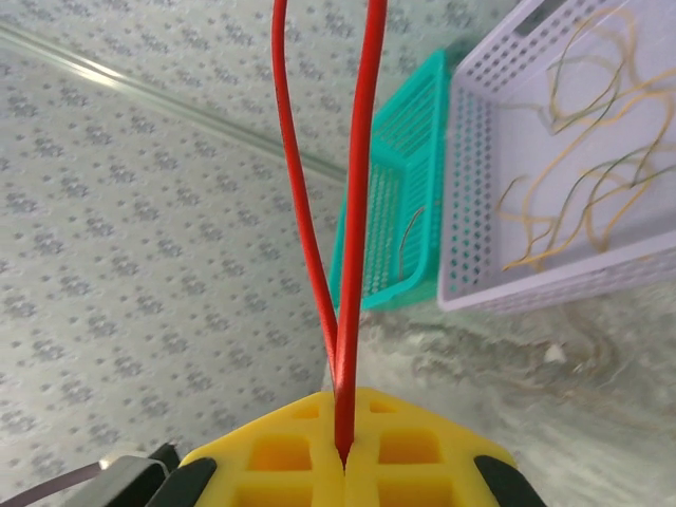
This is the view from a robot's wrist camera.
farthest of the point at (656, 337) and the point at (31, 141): The point at (31, 141).
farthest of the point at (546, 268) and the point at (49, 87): The point at (49, 87).
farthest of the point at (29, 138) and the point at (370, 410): The point at (29, 138).
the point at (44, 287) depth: 0.716 meters.
